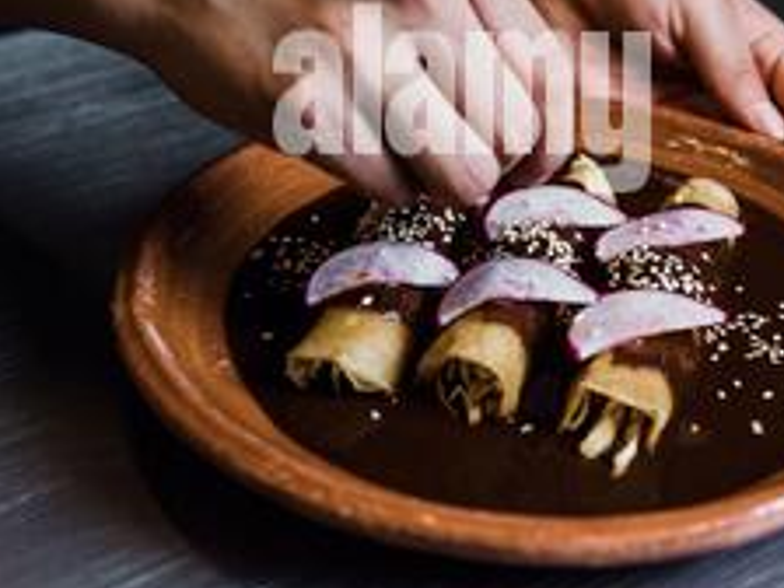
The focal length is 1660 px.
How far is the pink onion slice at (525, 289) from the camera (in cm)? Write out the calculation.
Edges: (437, 313), (594, 291)
Physical size ≈ 7.4 cm
Size in pixels = √((594 - 437)² + (313 - 291)²) = 159 px
Depth = focal length × physical size / size in pixels = 1660 × 7.4 / 159 = 77.3 cm
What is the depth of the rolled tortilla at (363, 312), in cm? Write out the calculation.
Edges: (422, 204), (327, 390)
Physical size ≈ 9.2 cm
Size in pixels = √((422 - 327)² + (390 - 204)²) = 209 px
Depth = focal length × physical size / size in pixels = 1660 × 9.2 / 209 = 73.1 cm
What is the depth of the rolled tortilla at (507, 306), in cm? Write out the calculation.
Edges: (591, 158), (455, 411)
Physical size ≈ 12.6 cm
Size in pixels = √((591 - 455)² + (411 - 158)²) = 287 px
Depth = focal length × physical size / size in pixels = 1660 × 12.6 / 287 = 72.9 cm
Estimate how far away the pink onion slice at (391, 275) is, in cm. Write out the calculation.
Edges: (305, 290), (458, 271)
Physical size ≈ 7.3 cm
Size in pixels = √((458 - 305)² + (290 - 271)²) = 154 px
Depth = focal length × physical size / size in pixels = 1660 × 7.3 / 154 = 78.7 cm
